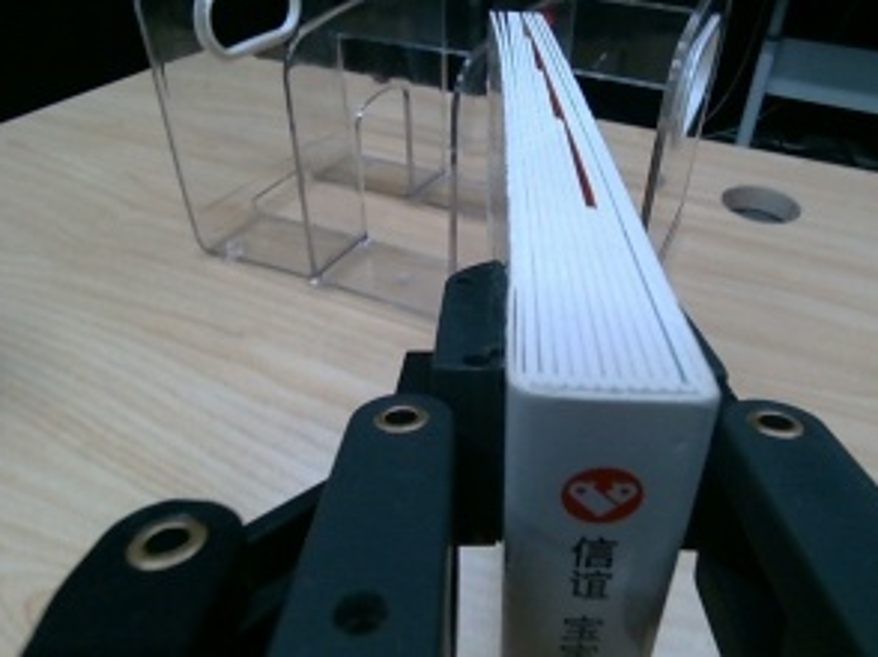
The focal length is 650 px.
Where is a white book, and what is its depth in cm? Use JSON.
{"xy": [610, 380], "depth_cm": 6.2}
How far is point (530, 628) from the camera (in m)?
0.079
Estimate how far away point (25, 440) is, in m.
0.255
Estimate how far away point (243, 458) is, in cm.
25.1
